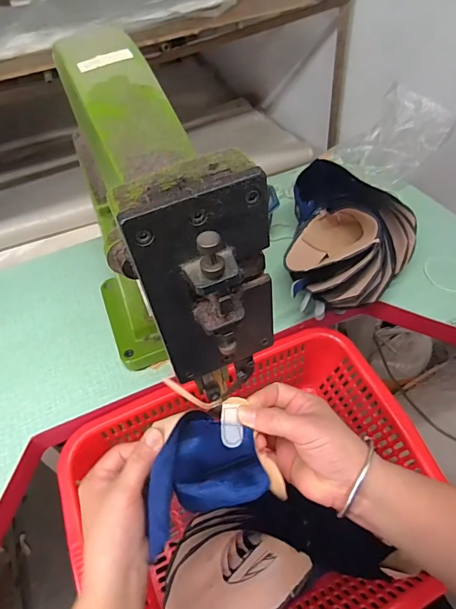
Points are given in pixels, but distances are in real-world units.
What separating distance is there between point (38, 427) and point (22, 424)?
0.079ft

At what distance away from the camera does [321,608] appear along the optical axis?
488mm

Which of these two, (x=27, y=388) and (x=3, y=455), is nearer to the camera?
(x=3, y=455)

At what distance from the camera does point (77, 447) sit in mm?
510

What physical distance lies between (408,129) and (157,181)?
0.722 meters

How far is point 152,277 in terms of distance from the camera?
8.48 inches

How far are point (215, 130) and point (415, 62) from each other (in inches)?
34.22

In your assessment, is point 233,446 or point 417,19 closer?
point 233,446

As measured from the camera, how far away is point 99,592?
0.976 ft

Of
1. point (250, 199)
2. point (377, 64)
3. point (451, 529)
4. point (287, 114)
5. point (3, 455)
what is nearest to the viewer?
point (250, 199)

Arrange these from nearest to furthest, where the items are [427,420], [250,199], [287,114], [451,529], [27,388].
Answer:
1. [250,199]
2. [451,529]
3. [27,388]
4. [427,420]
5. [287,114]

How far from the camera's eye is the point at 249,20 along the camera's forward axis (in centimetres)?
116.4

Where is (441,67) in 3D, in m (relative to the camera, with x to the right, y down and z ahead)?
(0.587, -0.653, 1.115)

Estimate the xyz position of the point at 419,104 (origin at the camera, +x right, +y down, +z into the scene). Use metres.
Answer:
(0.350, -0.365, 0.740)

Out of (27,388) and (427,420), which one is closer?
(27,388)

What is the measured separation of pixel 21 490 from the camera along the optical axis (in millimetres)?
487

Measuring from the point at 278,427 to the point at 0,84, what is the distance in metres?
1.181

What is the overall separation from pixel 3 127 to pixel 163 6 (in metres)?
1.028

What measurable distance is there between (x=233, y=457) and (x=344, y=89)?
144.2cm

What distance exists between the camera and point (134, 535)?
0.318 meters

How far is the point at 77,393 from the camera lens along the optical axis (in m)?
0.549

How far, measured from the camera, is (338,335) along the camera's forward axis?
57.8 centimetres

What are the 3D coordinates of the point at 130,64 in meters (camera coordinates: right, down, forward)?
(-0.076, -0.186, 0.314)
